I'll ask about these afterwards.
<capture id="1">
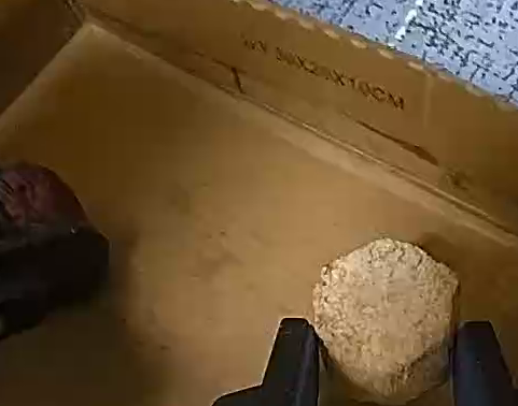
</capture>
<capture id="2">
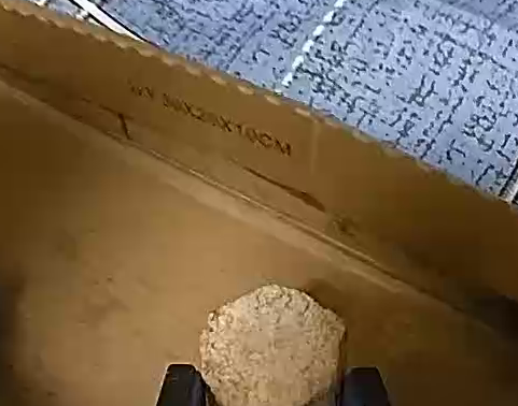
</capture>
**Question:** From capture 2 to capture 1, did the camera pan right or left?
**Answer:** left

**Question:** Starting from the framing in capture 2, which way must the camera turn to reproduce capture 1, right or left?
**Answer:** left

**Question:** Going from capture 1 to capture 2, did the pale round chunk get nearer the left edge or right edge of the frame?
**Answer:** left edge

